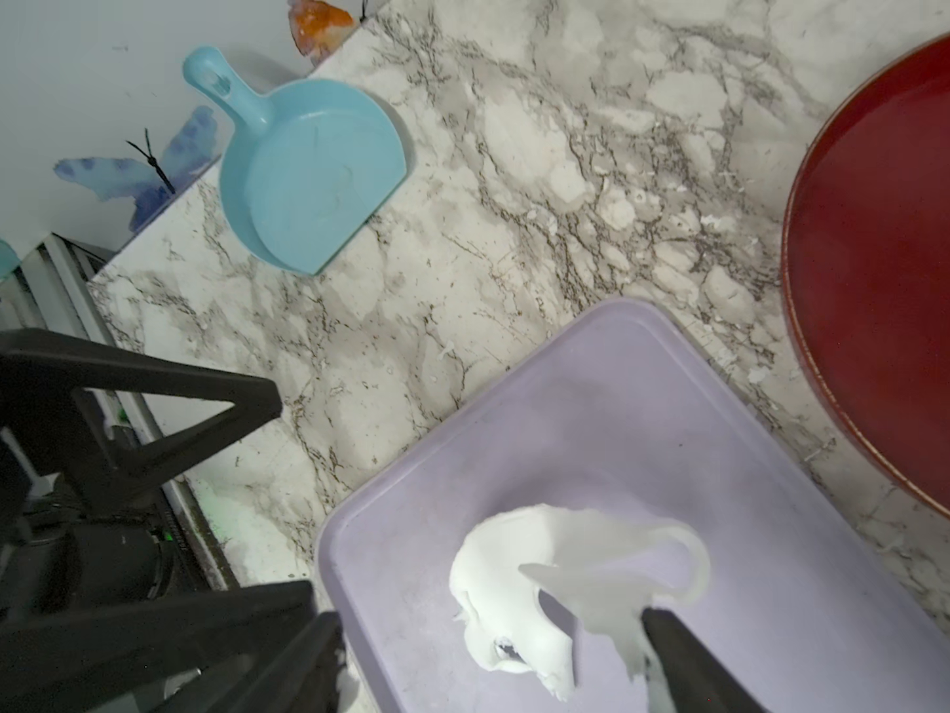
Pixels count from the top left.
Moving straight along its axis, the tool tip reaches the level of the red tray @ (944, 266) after 8.0 in.
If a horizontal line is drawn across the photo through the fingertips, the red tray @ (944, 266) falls above it.
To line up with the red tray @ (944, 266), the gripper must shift right.
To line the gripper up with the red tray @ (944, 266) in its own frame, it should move 10.7 in to the right and 1.3 in up.
